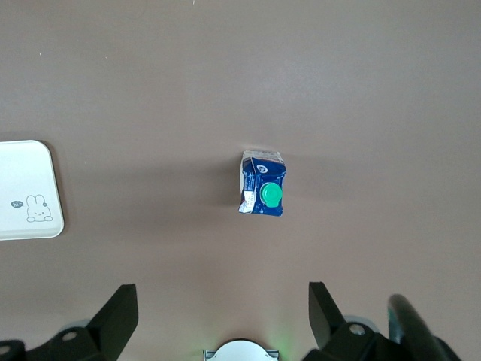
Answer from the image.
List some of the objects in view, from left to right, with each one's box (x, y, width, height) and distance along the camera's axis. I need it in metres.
white plastic tray: [0, 141, 64, 100]; 0.642 m
blue milk carton: [239, 150, 47, 67]; 0.431 m

